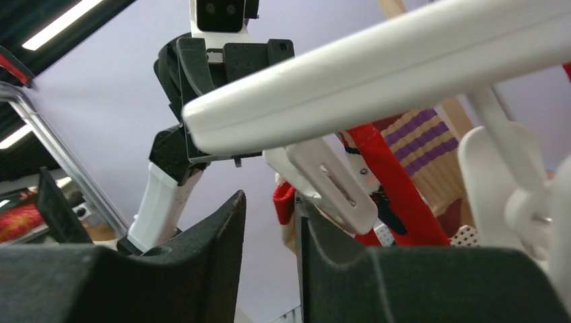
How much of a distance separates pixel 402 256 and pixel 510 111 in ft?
3.03

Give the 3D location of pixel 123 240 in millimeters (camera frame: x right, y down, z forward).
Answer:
(-255, 130, 462)

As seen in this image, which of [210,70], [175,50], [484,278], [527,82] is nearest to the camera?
[484,278]

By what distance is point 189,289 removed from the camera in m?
0.07

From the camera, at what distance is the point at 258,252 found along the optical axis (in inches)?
32.45

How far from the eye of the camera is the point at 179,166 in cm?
36.6

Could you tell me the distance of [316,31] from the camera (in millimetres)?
738

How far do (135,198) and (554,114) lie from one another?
103.5 cm

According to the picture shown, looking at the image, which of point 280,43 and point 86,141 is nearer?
point 280,43

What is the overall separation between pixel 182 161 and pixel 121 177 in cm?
50.0

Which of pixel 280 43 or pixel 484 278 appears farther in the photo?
pixel 280 43

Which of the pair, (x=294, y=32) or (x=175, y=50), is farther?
(x=294, y=32)

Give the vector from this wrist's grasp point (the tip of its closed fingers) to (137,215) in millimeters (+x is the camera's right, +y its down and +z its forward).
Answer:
(-219, 67, 297)

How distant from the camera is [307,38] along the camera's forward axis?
0.74 meters

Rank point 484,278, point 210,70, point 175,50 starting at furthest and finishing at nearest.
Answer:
point 175,50 > point 210,70 > point 484,278

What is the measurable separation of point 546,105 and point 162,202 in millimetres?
836

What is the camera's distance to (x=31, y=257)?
0.03 meters

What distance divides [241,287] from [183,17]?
74.2 cm

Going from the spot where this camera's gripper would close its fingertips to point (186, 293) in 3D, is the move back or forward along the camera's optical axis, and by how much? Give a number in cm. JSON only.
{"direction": "back", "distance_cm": 8.6}

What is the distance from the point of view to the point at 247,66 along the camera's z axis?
9.92 inches

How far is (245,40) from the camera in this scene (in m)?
0.27

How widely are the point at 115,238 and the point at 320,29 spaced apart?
752mm

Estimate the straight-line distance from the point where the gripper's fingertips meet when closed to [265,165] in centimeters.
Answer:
64.2

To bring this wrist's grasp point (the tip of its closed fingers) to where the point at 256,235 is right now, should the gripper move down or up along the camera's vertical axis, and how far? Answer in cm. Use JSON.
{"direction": "down", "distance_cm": 19.3}

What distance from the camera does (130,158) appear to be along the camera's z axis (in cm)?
74.8

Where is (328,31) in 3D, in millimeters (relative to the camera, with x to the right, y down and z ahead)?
(118, -328, 738)

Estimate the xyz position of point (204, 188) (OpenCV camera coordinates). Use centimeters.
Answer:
(-21.5, 7.8, 79.6)
